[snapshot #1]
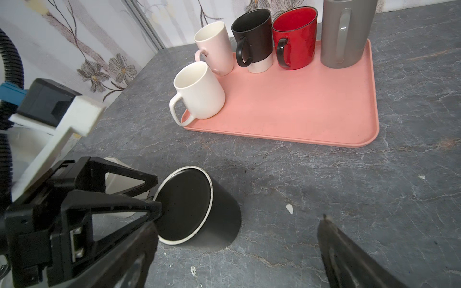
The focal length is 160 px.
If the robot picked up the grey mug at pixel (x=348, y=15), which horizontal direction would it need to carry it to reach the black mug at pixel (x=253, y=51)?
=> left
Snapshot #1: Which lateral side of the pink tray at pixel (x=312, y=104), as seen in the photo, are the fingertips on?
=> left
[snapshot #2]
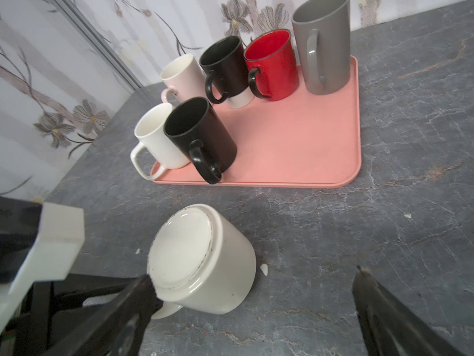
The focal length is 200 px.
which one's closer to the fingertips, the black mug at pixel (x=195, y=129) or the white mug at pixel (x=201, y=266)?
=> white mug
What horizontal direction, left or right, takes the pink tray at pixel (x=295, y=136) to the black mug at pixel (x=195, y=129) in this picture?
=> left
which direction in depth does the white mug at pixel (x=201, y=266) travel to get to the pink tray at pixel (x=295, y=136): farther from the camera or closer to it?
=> farther
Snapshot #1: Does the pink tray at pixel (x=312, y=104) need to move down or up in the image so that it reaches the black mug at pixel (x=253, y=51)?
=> up
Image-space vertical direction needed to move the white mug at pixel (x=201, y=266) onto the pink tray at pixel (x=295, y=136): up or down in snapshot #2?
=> up
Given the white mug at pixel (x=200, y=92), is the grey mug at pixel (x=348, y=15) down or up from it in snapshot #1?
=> up
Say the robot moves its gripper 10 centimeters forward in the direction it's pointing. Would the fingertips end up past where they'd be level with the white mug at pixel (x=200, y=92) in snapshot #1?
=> No
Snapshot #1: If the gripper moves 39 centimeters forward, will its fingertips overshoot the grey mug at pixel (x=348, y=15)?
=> Yes
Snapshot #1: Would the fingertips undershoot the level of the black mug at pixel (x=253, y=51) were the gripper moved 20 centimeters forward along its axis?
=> Yes
